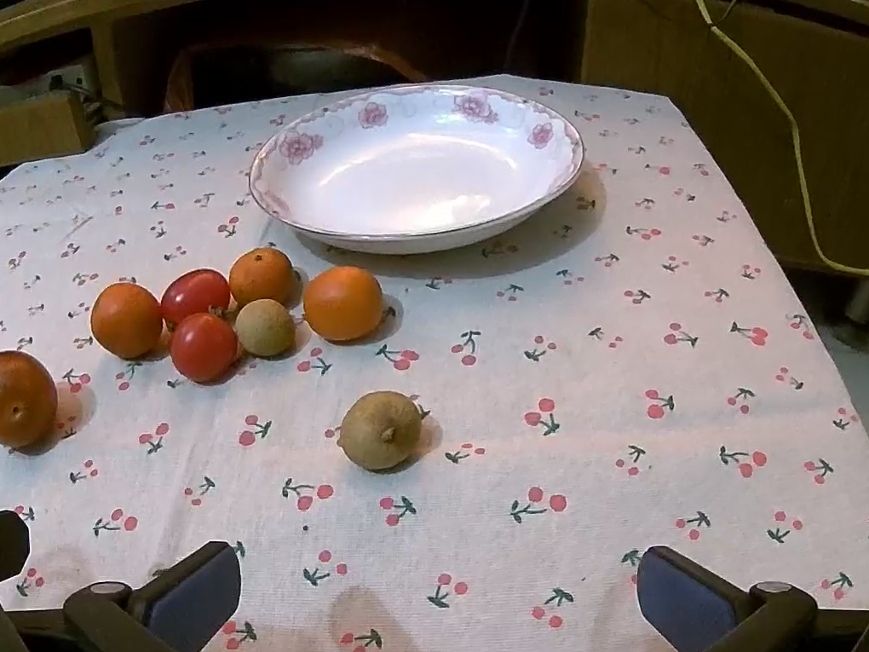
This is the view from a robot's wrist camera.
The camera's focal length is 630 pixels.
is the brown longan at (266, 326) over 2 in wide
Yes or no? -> No.
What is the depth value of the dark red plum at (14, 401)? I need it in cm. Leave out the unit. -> 21.5
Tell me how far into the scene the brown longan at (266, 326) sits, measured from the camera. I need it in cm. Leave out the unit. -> 25.7
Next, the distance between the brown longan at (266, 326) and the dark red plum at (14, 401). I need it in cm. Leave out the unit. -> 11.4
